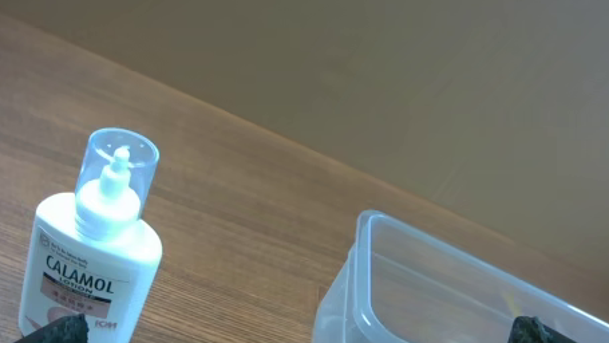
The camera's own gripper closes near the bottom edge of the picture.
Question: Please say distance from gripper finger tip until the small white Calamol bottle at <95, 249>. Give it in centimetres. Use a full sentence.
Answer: The gap from the gripper tips to the small white Calamol bottle at <95, 249> is around 13.4 cm.

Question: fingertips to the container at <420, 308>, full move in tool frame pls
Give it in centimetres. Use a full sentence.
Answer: Using the gripper's own axes, the move from the fingertips to the container at <420, 308> is 10.1 cm right, 18.4 cm down and 21.3 cm forward.

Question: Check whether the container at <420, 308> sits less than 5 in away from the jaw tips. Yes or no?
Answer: No.

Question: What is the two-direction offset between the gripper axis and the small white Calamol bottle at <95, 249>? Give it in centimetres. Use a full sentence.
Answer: Aligning the claw with the small white Calamol bottle at <95, 249> in the tool frame takes 9.1 cm left and 3.9 cm down.

